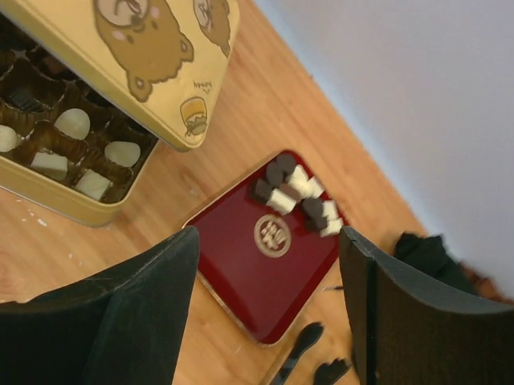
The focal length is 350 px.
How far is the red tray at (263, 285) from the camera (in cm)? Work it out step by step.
Actual span ≈ 16.7 cm
Edges: (218, 198), (306, 302)
Span in the image = √((306 - 218)² + (302 - 198)²) = 136 px
Distance from the camera = focal length · actual span / span in the image = 350 · 16.7 / 136 = 43.0 cm
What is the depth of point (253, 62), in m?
0.558
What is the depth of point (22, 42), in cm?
30.6
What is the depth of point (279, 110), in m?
0.553
